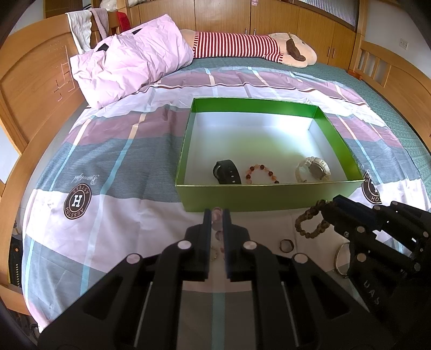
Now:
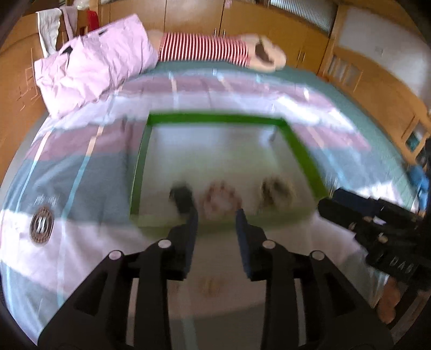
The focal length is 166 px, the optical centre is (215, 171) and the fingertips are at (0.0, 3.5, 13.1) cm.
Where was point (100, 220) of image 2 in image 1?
[141, 193]
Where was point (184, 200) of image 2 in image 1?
[228, 173]
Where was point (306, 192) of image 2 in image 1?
[341, 175]
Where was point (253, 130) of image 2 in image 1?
[290, 119]
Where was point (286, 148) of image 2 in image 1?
[321, 136]
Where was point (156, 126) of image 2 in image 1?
[199, 113]
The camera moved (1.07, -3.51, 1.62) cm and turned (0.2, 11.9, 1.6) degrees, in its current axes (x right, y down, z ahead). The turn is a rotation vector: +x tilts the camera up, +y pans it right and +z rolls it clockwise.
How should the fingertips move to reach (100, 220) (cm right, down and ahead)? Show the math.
Same point in image 1: (141, 193)
Lens distortion: too large to triangulate
Depth by eye ≈ 20.5 cm
Right of the camera ≈ -18.0 cm
Down from the camera ≈ 7.7 cm
Offset = (right, down, depth) - fingertips = (-18.0, 7.7, 20.5) - (0.0, 3.5, 13.1) = (-18.0, 4.2, 7.4) cm
Between the fingers? no
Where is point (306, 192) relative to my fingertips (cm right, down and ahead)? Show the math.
Same point in image 1: (341, 175)
Lens distortion: too large to triangulate
Depth by eye ≈ 26.3 cm
Right of the camera ≈ 16.2 cm
Down from the camera ≈ 3.7 cm
Offset = (right, down, depth) - fingertips = (16.2, 3.7, 26.3) - (0.0, 3.5, 13.1) = (16.2, 0.2, 13.2) cm
Between the fingers? no
